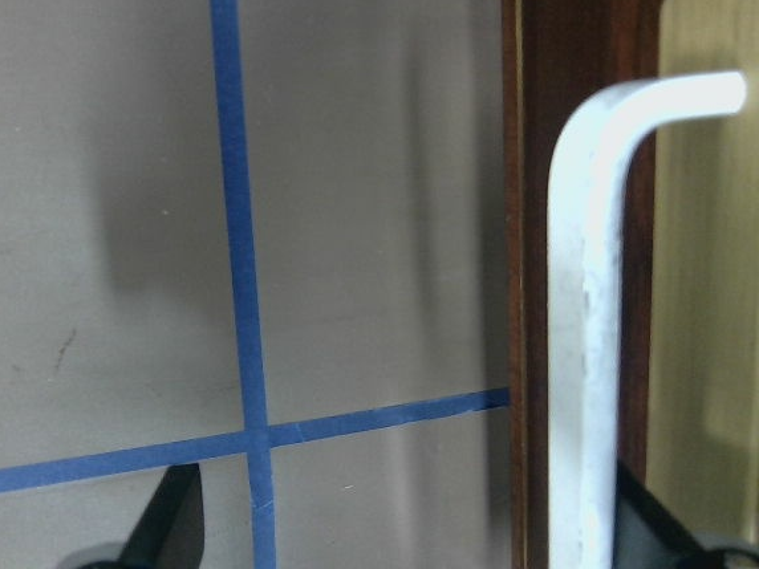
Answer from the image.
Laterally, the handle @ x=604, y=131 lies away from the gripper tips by 4.3cm right.
